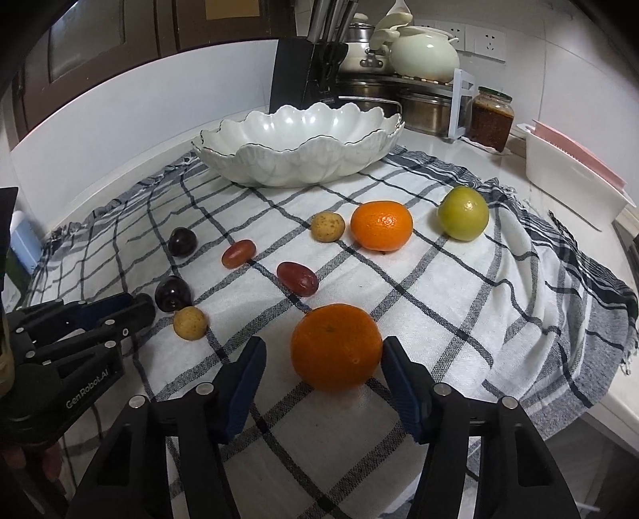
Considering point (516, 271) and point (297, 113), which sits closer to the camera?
point (516, 271)

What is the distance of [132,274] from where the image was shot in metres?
0.189

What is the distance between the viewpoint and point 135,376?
0.397 ft

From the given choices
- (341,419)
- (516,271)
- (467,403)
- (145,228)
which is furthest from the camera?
(145,228)

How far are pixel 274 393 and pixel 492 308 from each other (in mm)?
152

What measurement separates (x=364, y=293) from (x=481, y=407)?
10.8cm

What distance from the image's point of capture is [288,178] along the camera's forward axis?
0.239 metres

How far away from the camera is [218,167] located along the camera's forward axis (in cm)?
23.3

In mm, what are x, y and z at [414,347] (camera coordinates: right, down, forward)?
(53, 42, 132)

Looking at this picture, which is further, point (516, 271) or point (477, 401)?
point (516, 271)

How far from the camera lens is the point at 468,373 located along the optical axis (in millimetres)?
116

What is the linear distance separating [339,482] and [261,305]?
0.387ft

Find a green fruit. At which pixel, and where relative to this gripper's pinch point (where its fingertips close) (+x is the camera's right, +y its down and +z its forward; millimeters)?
[463, 212], offset (111, -86, 40)

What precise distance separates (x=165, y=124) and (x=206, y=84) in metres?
0.123

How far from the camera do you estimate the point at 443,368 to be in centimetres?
12.1

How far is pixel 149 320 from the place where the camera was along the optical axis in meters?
0.147

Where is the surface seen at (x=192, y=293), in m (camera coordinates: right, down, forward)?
(-0.101, 0.014, 0.170)

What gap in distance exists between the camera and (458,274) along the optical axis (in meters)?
0.168
